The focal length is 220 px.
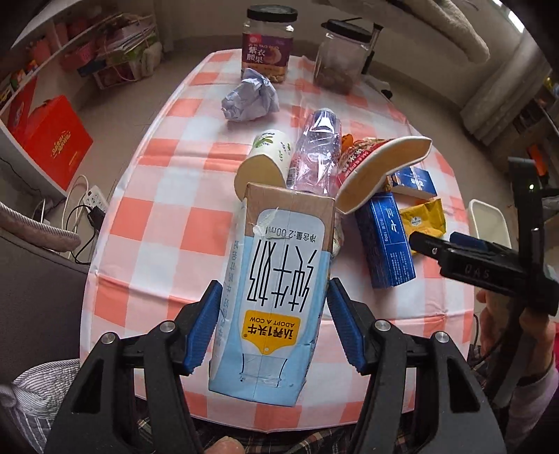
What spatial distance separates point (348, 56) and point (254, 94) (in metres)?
0.21

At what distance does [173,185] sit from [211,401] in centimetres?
27.2

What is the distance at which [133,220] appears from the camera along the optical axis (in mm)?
239

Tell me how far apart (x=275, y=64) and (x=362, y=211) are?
32.5 cm

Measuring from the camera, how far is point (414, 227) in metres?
0.27

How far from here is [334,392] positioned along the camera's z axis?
0.19m

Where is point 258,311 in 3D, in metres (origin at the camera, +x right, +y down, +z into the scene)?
(-0.008, 0.038, 0.097)

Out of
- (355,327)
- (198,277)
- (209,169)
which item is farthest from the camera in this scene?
(209,169)

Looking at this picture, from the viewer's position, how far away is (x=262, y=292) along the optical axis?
0.10 meters

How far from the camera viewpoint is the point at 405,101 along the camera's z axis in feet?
2.88

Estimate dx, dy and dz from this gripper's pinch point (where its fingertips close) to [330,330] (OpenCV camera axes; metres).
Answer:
(0.062, 0.076, 0.088)

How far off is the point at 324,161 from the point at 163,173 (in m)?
0.22

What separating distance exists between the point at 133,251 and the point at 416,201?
0.42 meters

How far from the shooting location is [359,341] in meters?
0.07

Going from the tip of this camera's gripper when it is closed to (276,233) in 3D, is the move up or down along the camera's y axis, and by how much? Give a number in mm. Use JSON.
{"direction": "up", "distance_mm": 34}

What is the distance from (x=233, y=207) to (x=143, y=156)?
0.17m

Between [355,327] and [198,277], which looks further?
[198,277]

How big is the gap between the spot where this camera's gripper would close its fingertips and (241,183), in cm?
12.9

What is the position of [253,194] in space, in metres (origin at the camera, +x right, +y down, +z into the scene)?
(-0.011, -0.018, 0.106)

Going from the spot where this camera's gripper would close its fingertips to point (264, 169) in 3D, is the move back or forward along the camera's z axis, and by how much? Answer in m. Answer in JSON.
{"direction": "forward", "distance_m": 0.072}

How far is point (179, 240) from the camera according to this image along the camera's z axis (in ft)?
0.78

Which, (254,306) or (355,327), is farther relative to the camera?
(254,306)

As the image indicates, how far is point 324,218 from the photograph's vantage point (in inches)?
4.10

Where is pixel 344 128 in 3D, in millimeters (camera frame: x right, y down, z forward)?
(122, -180, 333)

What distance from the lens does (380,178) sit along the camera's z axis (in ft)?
0.66

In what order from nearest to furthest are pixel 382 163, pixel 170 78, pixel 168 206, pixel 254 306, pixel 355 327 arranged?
pixel 355 327, pixel 254 306, pixel 382 163, pixel 168 206, pixel 170 78

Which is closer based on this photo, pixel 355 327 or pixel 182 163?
pixel 355 327
